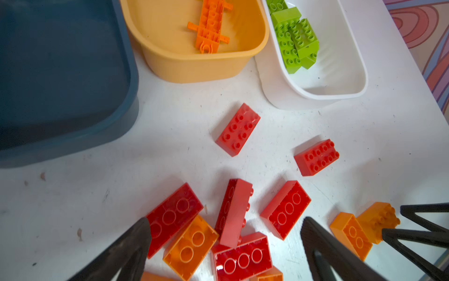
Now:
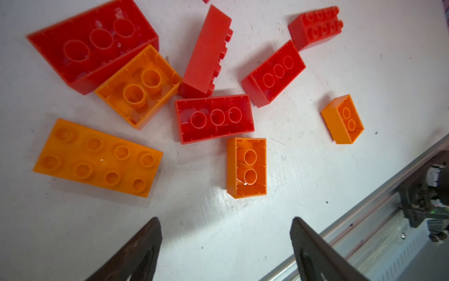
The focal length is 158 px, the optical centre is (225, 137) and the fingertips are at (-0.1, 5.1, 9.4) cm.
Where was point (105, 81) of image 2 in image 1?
[170, 250]
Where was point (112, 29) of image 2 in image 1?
[175, 208]
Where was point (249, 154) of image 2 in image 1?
out of view
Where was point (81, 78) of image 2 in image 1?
[156, 250]
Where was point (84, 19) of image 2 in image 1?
[160, 207]
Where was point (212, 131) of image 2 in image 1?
[240, 274]
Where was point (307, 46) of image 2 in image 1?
[311, 175]
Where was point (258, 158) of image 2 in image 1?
out of view
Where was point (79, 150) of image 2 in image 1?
out of view
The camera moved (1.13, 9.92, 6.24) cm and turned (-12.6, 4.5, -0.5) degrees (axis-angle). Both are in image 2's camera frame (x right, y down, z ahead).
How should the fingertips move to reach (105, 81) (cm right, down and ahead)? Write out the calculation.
Match in image 1: (170, 250)
Lens distortion: small, but non-square pixels can throw off triangulation
Depth ≈ 11.1 cm
Right of the camera ≈ -8.5 cm
Down from the camera ≈ -3.7 cm
Offset = (right, down, depth) − fingertips = (-8.5, -3.7, 11.1) − (-0.1, 5.1, 9.4) = (-8.4, -8.8, 1.7) cm
Is that point where the fingertips would close? no
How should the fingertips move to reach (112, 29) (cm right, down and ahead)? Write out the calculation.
Match in image 1: (175, 208)
Lens distortion: small, but non-square pixels can throw off triangulation
Depth ≈ 10.8 cm
Right of the camera ≈ -7.8 cm
Down from the camera ≈ -7.0 cm
Offset = (right, down, depth) − fingertips = (-7.8, -7.0, 10.8) − (-0.1, 5.1, 9.4) = (-7.7, -12.1, 1.4) cm
Is that point where the fingertips would close? no
